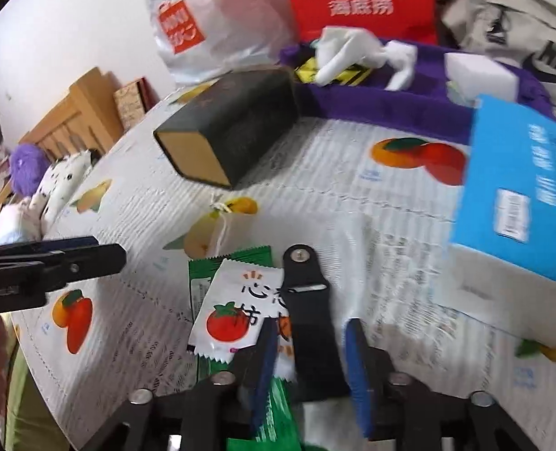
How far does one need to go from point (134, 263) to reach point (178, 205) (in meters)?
0.065

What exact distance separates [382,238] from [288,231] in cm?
6.2

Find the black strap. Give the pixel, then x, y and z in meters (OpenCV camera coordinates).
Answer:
(309, 323), at (0.016, 0.050, 0.134)

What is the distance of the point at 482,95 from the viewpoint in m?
0.148

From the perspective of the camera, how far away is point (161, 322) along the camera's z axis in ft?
0.545

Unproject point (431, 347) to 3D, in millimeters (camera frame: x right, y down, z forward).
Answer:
(76, 60, 112)

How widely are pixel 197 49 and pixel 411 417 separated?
51.6cm

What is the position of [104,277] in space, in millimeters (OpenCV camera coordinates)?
(-159, 42, 212)

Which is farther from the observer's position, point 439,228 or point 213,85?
point 213,85

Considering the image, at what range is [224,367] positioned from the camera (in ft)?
0.418

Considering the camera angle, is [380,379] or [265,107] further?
[265,107]

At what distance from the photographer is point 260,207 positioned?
0.207 m

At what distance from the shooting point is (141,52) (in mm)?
633

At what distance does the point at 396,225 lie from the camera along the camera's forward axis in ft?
0.541

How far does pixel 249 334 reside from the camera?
13.3cm

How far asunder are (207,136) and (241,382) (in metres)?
0.165

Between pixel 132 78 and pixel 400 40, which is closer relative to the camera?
pixel 400 40

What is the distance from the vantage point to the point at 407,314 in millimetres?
127
